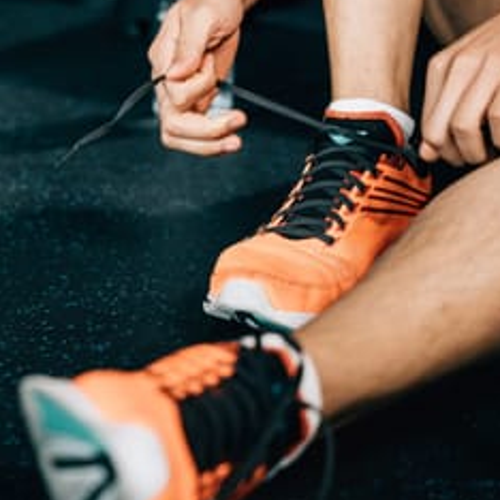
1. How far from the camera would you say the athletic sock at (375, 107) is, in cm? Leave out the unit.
143
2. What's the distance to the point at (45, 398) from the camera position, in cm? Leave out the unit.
113
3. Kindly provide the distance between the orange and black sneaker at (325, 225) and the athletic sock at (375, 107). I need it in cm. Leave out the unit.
12
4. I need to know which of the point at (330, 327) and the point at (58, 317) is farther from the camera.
point at (58, 317)
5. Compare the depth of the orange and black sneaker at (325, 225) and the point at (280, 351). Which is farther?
orange and black sneaker at (325, 225)
